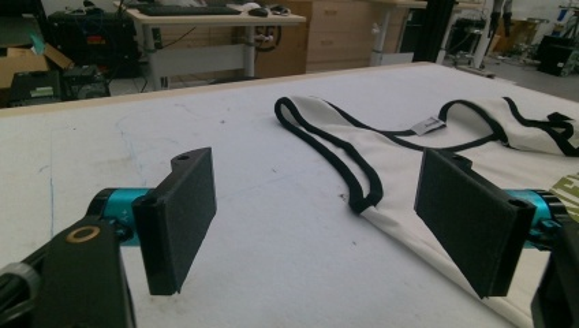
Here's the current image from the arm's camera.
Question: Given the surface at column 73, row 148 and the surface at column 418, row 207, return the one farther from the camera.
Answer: Probably the surface at column 73, row 148.

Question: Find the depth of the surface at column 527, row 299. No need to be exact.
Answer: It's roughly 0.15m from the lens.

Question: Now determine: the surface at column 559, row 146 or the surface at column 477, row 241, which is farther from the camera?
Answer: The surface at column 559, row 146 is further.

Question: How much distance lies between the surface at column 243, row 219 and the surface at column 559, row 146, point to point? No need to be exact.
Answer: About 0.32m apart.

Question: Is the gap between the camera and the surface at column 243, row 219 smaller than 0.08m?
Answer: no

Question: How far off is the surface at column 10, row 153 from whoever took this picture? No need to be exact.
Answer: That's 0.23m.

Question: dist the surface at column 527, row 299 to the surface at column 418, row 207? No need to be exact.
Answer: roughly 0.10m

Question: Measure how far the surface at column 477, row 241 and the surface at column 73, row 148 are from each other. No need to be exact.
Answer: Somewhere around 0.28m.

